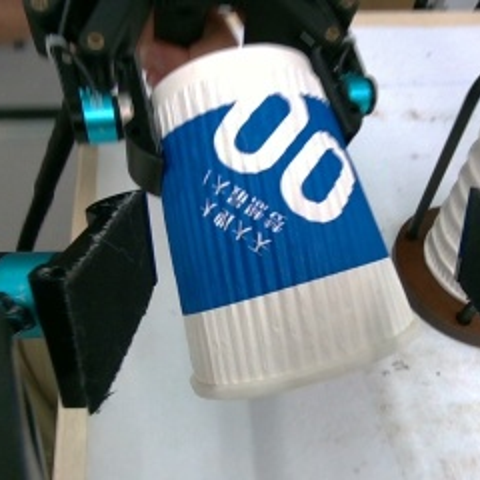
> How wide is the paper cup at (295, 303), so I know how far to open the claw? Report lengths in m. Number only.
0.056
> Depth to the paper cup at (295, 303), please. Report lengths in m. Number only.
0.107
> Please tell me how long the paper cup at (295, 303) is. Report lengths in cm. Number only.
9.1
